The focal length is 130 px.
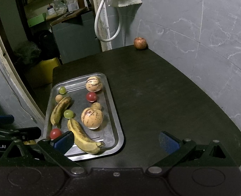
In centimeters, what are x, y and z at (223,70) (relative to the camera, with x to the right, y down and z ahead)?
(29.4, -7.9, 28.4)

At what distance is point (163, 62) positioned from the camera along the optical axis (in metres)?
0.522

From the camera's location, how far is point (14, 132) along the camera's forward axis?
0.127 m

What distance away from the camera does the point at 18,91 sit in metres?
0.794

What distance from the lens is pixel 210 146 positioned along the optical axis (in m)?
0.071

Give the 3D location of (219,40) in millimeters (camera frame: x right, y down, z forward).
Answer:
(273, -158, 258)

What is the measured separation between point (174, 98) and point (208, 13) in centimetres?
28.0

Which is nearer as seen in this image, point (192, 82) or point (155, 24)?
point (192, 82)

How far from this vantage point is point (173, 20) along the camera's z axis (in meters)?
0.394

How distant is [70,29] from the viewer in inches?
40.49

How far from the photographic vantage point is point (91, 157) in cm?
25.9

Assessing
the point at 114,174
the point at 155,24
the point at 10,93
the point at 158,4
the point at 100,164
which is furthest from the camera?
the point at 10,93

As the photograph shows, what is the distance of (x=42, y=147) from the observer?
73 mm

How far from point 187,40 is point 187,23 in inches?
2.38

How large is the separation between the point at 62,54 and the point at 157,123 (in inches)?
45.57

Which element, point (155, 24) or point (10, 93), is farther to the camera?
point (10, 93)

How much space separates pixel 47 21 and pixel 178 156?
219.4cm
